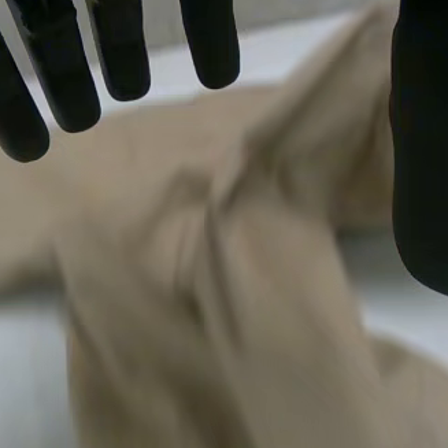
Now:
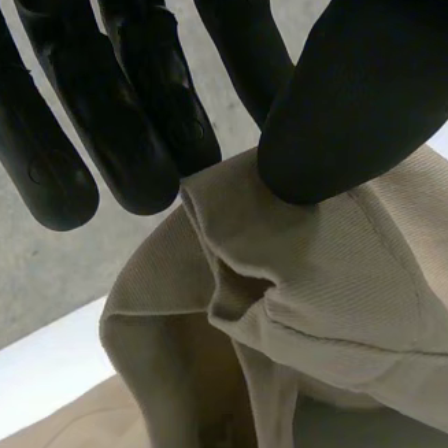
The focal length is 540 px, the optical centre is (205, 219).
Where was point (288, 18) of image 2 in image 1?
out of view
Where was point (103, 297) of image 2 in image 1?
hidden
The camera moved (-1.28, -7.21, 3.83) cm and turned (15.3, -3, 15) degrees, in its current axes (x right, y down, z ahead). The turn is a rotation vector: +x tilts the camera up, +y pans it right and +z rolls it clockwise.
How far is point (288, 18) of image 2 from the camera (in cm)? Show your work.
In image 1: out of view, so can't triangulate
Estimated depth ≈ 80.8 cm
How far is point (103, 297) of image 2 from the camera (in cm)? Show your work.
In image 1: hidden, so can't triangulate
Estimated depth ≈ 76.3 cm
